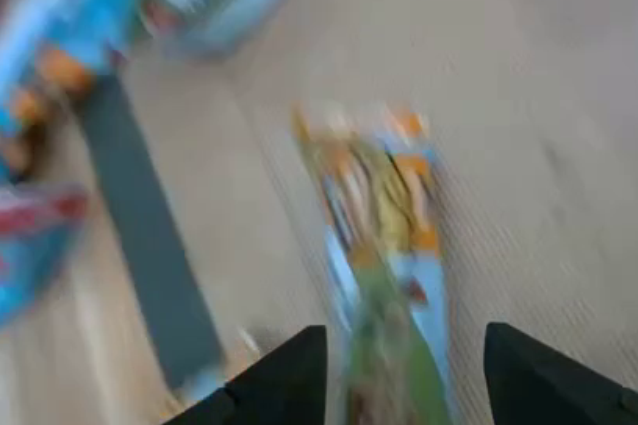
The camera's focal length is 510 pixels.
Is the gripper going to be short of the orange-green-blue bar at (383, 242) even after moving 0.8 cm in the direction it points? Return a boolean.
true
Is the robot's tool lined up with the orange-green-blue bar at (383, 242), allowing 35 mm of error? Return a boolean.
true
